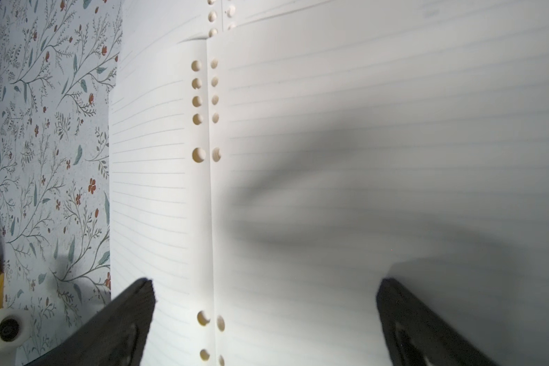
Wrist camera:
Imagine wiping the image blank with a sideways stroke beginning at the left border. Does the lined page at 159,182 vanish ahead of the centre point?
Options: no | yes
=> yes
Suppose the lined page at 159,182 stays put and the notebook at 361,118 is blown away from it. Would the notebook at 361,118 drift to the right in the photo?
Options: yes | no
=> yes
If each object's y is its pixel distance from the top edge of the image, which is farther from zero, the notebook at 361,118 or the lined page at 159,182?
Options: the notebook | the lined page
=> the lined page
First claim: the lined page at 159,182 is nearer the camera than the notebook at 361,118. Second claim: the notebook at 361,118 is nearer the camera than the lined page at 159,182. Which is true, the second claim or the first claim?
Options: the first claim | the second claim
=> the second claim
